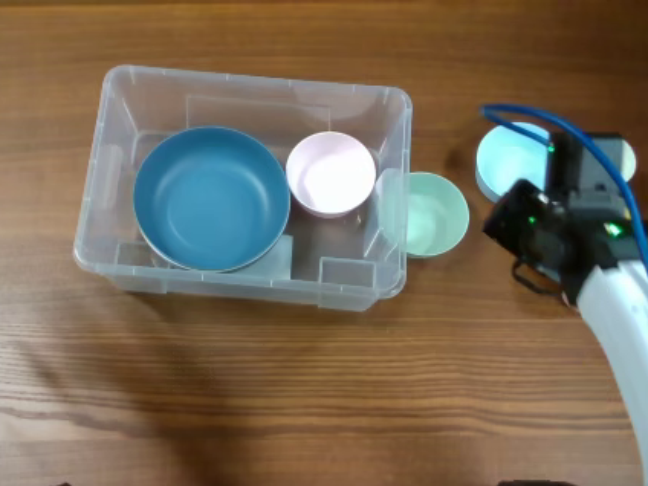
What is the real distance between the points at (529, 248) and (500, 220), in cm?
5.2
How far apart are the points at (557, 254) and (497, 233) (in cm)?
16.3
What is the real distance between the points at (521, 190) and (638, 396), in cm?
29.4
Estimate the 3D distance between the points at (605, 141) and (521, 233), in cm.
13.7
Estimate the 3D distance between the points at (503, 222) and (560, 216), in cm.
9.3
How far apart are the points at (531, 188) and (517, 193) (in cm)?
1.5
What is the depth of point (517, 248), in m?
0.731
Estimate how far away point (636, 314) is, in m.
0.498
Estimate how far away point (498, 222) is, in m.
0.727
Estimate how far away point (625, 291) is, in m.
0.511
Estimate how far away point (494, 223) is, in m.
0.728
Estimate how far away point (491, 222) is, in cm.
72.7
